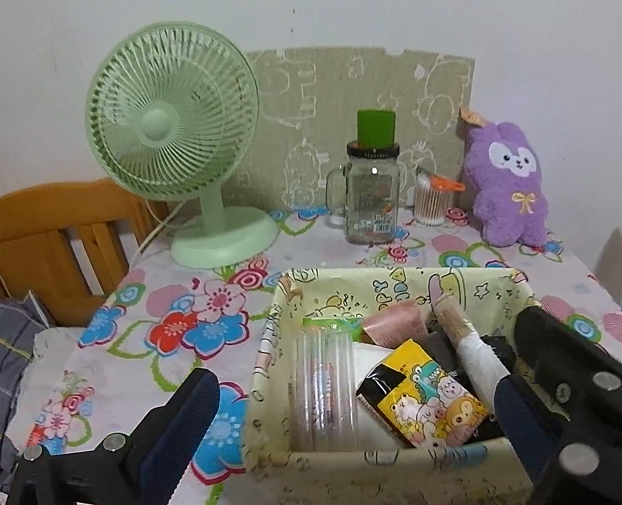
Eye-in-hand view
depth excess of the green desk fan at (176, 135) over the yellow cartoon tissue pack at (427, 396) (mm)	145
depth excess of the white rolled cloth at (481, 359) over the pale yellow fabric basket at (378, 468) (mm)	64
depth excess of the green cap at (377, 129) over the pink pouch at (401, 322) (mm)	192
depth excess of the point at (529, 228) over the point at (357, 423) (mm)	247
